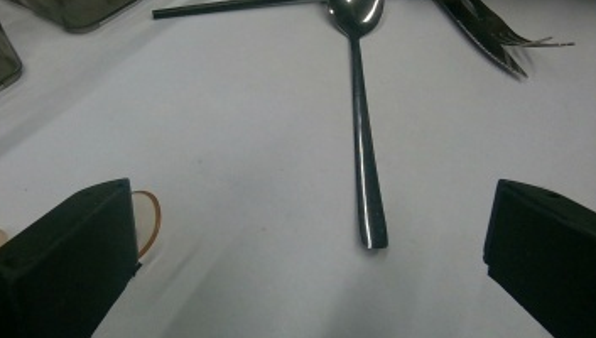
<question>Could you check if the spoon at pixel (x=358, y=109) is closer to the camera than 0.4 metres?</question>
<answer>yes</answer>
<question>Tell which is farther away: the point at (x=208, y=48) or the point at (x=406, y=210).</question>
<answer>point at (x=208, y=48)</answer>
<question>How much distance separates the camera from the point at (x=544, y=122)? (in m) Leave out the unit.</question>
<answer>0.197</answer>
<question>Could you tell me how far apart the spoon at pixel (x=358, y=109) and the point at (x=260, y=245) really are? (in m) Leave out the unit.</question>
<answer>0.086</answer>
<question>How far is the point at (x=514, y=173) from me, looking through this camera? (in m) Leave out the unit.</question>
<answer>0.172</answer>
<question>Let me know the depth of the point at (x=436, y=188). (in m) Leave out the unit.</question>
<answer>0.161</answer>
